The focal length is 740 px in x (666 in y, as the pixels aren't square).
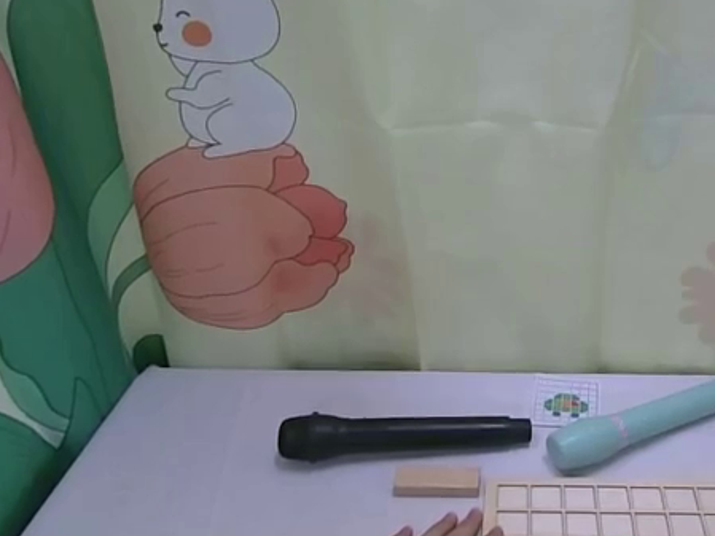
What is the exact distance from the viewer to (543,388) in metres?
0.785

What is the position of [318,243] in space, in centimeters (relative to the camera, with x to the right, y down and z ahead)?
(-3.8, -2.9, 79.9)

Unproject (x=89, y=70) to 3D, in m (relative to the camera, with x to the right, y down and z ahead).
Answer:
(-0.245, -0.207, 0.748)

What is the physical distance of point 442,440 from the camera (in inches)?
28.31

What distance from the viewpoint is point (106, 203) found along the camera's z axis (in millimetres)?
826

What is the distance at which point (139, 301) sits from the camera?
889 millimetres

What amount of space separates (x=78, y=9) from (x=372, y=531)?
0.570 m

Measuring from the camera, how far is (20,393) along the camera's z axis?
2.480ft

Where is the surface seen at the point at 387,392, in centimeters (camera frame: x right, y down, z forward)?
(3.5, 14.4, 80.4)

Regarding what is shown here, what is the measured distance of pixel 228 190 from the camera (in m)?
0.759

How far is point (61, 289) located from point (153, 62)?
0.840 ft

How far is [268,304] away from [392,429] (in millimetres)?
220

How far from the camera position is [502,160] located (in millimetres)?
677

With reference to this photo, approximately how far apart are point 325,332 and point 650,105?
0.450 m

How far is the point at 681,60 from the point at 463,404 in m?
0.422

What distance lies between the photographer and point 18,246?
28.29 inches

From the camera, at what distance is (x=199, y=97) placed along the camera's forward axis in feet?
2.303

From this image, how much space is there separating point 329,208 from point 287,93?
0.135 metres
